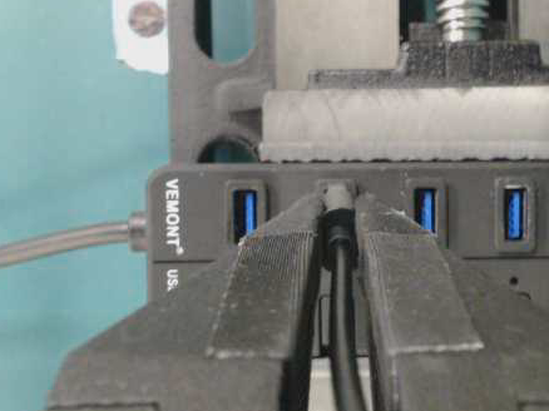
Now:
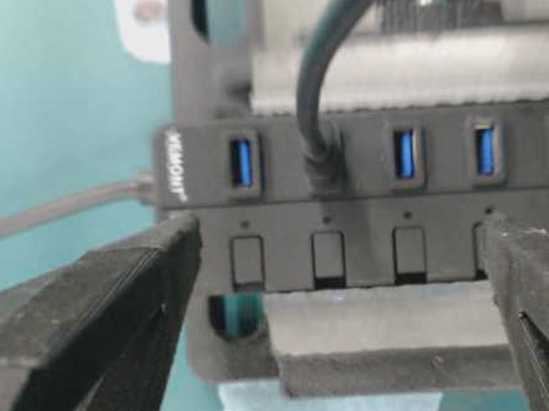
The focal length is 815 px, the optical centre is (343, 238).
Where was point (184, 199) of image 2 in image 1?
[181, 252]
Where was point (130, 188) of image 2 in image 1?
[121, 231]
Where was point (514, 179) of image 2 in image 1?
[544, 247]
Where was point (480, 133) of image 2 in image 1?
[510, 194]
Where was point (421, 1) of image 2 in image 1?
[451, 37]
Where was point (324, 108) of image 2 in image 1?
[339, 156]
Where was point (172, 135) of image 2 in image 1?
[169, 181]
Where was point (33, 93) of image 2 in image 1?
[18, 102]
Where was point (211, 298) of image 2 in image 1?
hidden
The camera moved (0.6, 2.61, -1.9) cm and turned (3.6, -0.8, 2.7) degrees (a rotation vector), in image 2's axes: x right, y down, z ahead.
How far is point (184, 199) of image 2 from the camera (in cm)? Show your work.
In image 1: (181, 252)
Lens distortion: small
Corrected for the turn = (181, 252) rotated by (-3.6, 0.8, -2.7) degrees = (194, 311)
Shift in y = 311 − 199 = 112 px
Pixels from centre = 311 − 238 = 73 px
Depth = (focal length × move down − pixels from centre × move ahead) ÷ shift = (815 × 2.61 − 73 × (-1.9)) ÷ 112 = (2127.15 − (-138.7)) ÷ 112 = 2265.85 ÷ 112 = 20.2 cm
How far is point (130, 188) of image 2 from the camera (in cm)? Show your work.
In image 1: (121, 231)
Lens distortion: small
Corrected for the turn = (121, 231) rotated by (-3.6, 0.8, -2.7) degrees = (134, 292)
Shift in y = 292 − 188 = 104 px
Pixels from centre = 292 − 238 = 54 px
Depth = (focal length × move down − pixels from centre × move ahead) ÷ shift = (815 × 2.61 − 54 × (-1.9)) ÷ 104 = (2127.15 − (-102.6)) ÷ 104 = 2229.75 ÷ 104 = 21.4 cm
